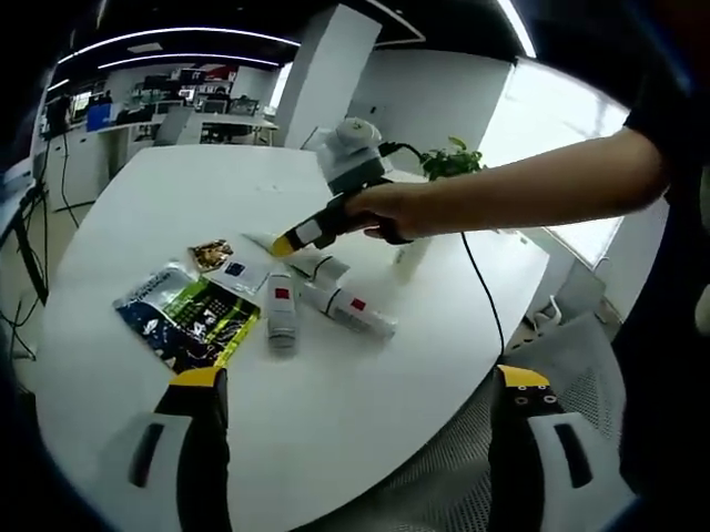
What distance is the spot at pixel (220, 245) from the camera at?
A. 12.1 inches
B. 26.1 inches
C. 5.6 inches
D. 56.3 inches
A.
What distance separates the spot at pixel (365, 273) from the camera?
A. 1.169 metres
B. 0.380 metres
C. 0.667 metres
B.
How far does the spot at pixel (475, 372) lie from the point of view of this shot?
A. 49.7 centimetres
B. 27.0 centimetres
B.
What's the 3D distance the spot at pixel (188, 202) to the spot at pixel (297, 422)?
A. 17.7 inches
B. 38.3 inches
A.
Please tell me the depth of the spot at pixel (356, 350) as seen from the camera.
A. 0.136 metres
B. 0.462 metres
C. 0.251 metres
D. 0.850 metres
C.
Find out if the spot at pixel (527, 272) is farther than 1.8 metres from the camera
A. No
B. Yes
A.
